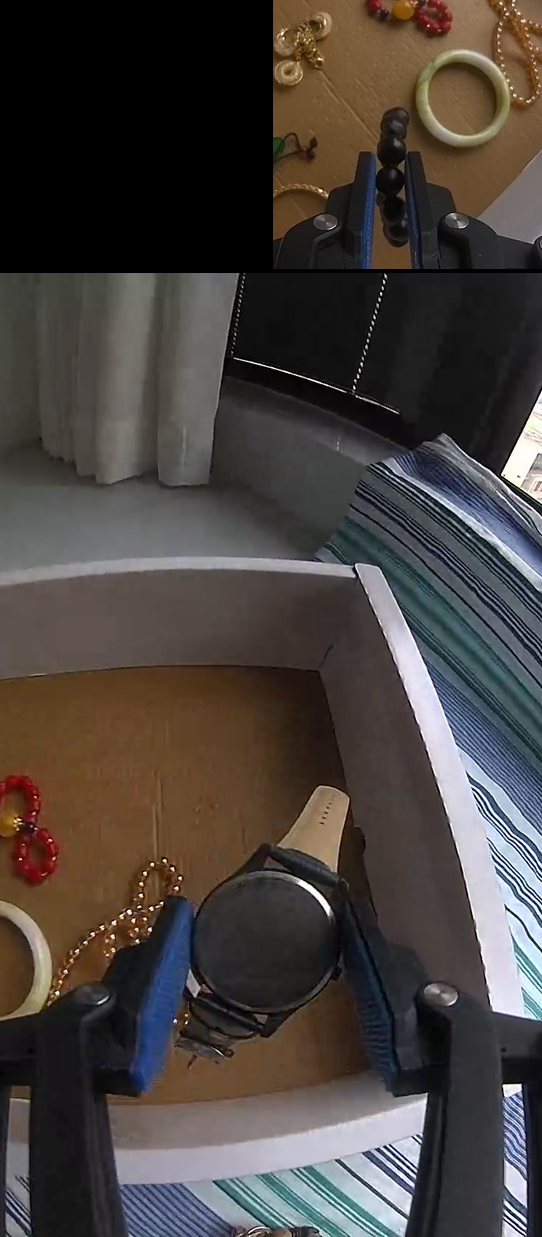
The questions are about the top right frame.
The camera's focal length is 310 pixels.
What distance is the point at [281, 87] from the camera at?
A: 5.4 in B: 8.5 in
Answer: B
Range to the point at [530, 200]?
A: 11.4 in B: 7.3 in
Answer: B
Could you tell me how far apart the point at [530, 200] and the point at [350, 247] really are?
A: 23.7 in B: 11.6 in C: 5.7 in
Answer: C
Tell me if the point at [393, 66] is beyond 4.7 in from the camera.
A: No B: Yes
Answer: B
Could you estimate how far the point at [470, 156] is from the camera?
A: 9.2 in B: 1.4 in C: 2.6 in D: 4.9 in
Answer: A
Camera distance of the point at [540, 29]?
A: 3.2 in B: 17.8 in C: 5.7 in D: 10.1 in
Answer: D
Range to the point at [313, 29]?
A: 5.4 in B: 8.9 in
Answer: B
please estimate depth for the point at [350, 247]
A: 3.0 in B: 5.4 in C: 1.6 in D: 0.9 in
Answer: A
